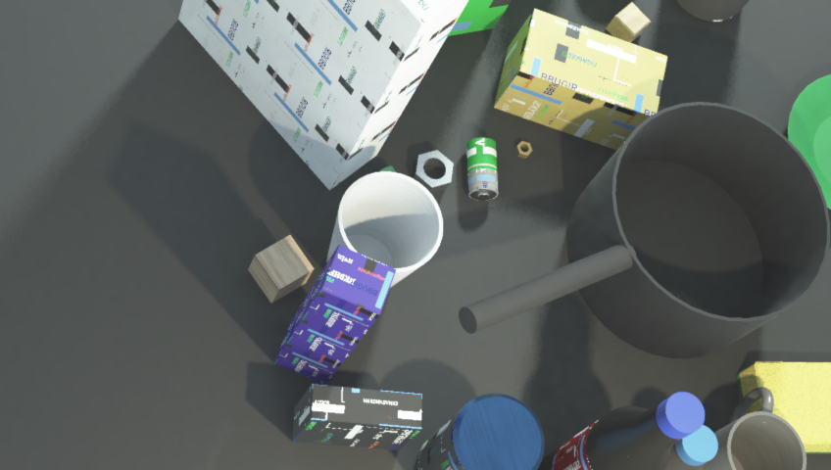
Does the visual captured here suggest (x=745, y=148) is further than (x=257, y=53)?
Yes

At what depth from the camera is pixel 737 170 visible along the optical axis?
4.643ft

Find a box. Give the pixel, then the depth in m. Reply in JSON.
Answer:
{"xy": [335, 314], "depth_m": 1.138}

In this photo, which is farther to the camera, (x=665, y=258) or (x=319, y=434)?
(x=665, y=258)

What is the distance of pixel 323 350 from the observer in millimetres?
1208

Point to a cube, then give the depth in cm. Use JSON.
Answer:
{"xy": [628, 23], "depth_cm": 145.8}

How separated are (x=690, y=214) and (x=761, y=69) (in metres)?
0.189

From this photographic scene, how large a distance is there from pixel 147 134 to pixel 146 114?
19mm

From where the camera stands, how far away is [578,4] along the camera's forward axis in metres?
1.484

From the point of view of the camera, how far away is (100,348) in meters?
1.237

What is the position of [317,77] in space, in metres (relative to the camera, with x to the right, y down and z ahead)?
(-0.079, -0.125, 1.235)

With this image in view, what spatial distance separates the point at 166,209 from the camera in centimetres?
129.5

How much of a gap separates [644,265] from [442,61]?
26.2 centimetres

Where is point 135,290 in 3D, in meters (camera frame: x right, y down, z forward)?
(-0.228, 0.045, 1.262)

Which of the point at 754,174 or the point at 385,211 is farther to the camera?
the point at 754,174

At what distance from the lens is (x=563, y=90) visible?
4.468 feet

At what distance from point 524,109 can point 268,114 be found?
0.235 meters

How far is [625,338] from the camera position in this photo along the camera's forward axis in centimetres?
135.8

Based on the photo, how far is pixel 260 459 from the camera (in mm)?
1238
